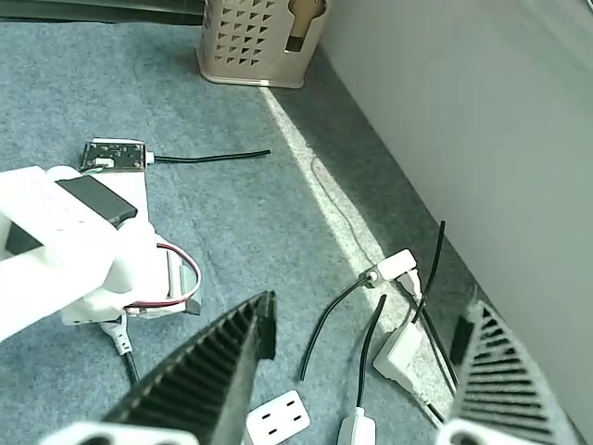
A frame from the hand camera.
Q: Checking: how far is the point at (380, 104) from my camera right now?
A: around 569 millimeters
Q: Compared with the point at (356, 91), is the point at (553, 18) closer to the camera? (yes/no)
A: yes
Q: Tell me how far it is between the point at (356, 91) and the white outlet socket at (277, 417).
A: around 452 millimeters
Q: Work out how far the white outlet socket at (277, 417) is from the camera's viewpoint.
A: around 320 millimeters
Q: The point at (256, 232) further away than the point at (210, 350)? (yes/no)
A: yes
Q: Is the point at (402, 270) or is the point at (55, 263) the farther one from the camera?
A: the point at (402, 270)
Q: What distance is there between the point at (402, 270) and the point at (210, 350)?
A: around 358 millimeters
Q: Could you work out the distance between the point at (553, 18) and the point at (256, 232)?
A: around 334 millimeters
